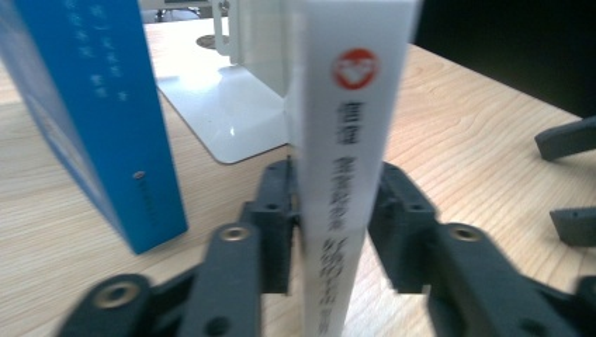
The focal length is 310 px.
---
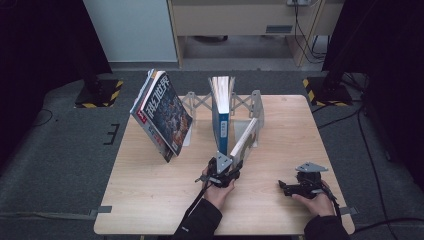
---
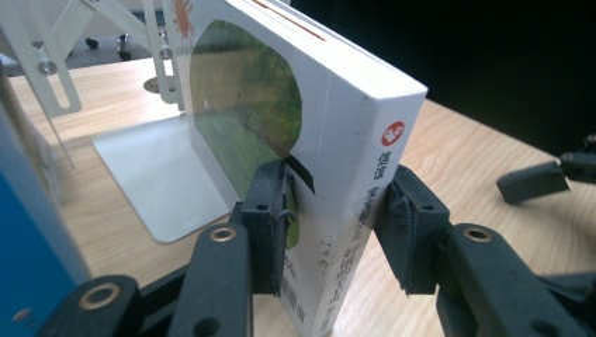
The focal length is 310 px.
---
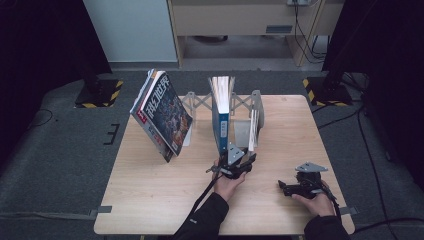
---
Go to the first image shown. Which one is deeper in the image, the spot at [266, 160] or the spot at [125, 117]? the spot at [266, 160]
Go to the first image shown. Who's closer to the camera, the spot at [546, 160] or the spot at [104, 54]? the spot at [104, 54]
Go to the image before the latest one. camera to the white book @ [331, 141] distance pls ~0.076 m
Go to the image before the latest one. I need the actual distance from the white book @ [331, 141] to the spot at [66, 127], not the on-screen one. ~0.272 m
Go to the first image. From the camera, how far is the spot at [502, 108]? ~0.310 m
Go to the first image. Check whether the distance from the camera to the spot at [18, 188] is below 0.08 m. no
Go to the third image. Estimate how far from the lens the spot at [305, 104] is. ~0.080 m
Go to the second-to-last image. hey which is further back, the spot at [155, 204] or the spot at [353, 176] the spot at [155, 204]
